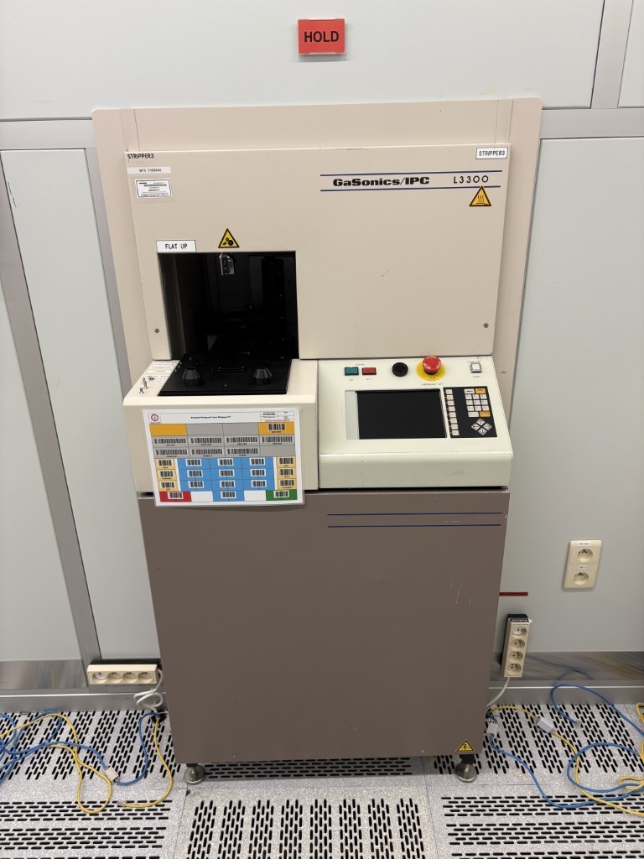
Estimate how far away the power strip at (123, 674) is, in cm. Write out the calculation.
Opposite edges: (86, 673), (160, 673)
Real size ≈ 21.0 cm
Size in pixels = 160 - 86 = 74 px
Focal length ≈ 640 px
Distance from the camera = focal length × real size / size in pixels = 640 × 21.0 / 74 = 181.6 cm
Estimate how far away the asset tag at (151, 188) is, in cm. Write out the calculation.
Opposite edges: (135, 189), (171, 188)
Real size ≈ 7.2 cm
Size in pixels = √((171 - 135)² + (189 - 188)²) = 36 px
Distance from the camera = focal length × real size / size in pixels = 640 × 7.2 / 36 = 128.0 cm
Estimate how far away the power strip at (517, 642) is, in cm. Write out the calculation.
Opposite edges: (519, 614), (511, 678)
Real size ≈ 17.8 cm
Size in pixels = √((519 - 511)² + (678 - 614)²) = 64 px
Distance from the camera = focal length × real size / size in pixels = 640 × 17.8 / 64 = 178.0 cm
